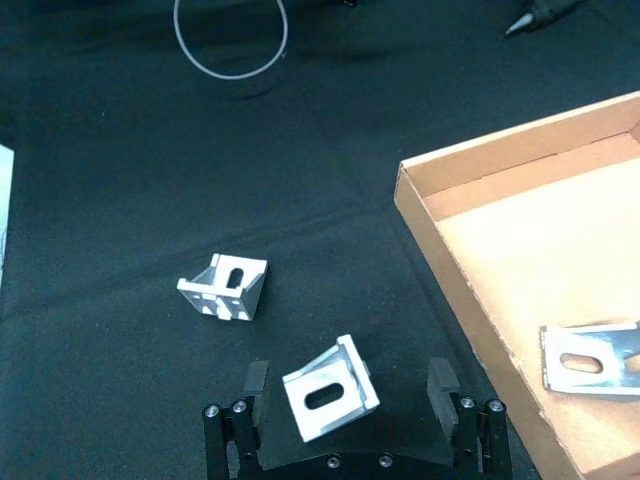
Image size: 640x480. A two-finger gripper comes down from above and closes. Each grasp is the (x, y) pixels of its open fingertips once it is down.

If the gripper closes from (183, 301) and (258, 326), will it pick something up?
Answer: Yes

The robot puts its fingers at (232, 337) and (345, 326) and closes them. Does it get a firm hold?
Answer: No

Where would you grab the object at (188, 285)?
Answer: [[187, 277], [277, 290]]

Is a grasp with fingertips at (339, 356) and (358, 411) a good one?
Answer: No

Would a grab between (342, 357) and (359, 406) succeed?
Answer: No

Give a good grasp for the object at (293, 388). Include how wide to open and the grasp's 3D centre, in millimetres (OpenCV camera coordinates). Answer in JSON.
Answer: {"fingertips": [[317, 332], [363, 450]], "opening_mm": 63, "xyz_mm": [11, 78, 208]}

